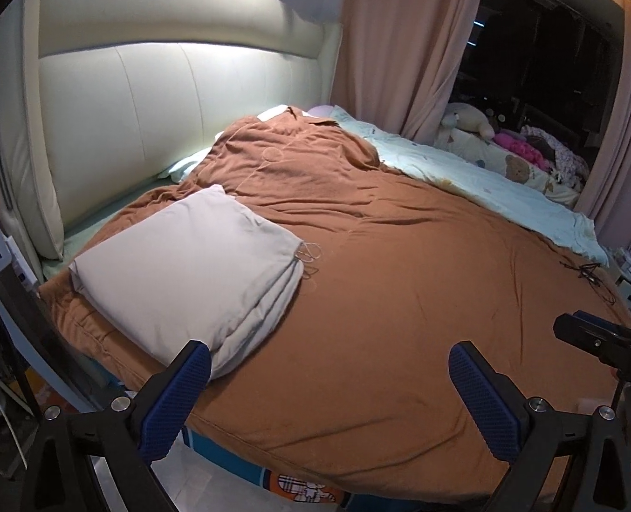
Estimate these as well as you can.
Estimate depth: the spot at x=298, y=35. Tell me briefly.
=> The estimated depth of the spot at x=298, y=35 from the camera is 1.119m.
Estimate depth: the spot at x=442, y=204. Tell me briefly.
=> The estimated depth of the spot at x=442, y=204 from the camera is 0.962m.
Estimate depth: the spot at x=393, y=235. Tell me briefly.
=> The estimated depth of the spot at x=393, y=235 from the camera is 0.717m.
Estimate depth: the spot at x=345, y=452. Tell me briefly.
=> The estimated depth of the spot at x=345, y=452 from the camera is 0.277m.
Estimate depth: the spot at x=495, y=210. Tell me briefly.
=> The estimated depth of the spot at x=495, y=210 from the camera is 1.026m.
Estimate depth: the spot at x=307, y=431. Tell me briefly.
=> The estimated depth of the spot at x=307, y=431 from the camera is 0.292m.
